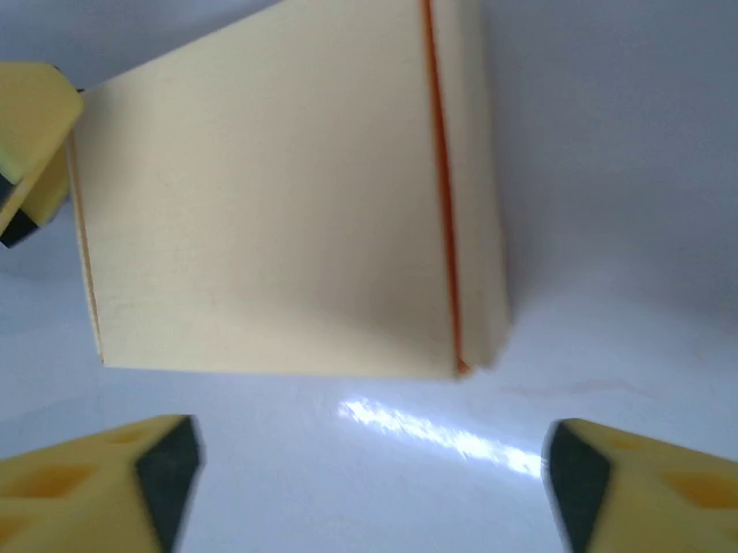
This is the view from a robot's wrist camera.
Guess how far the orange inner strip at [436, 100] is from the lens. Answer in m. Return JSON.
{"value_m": 0.102}
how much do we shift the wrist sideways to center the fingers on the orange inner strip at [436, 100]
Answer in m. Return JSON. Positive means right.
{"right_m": 0.014}
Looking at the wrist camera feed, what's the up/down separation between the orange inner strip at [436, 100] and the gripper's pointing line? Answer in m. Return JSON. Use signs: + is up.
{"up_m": 0.062}
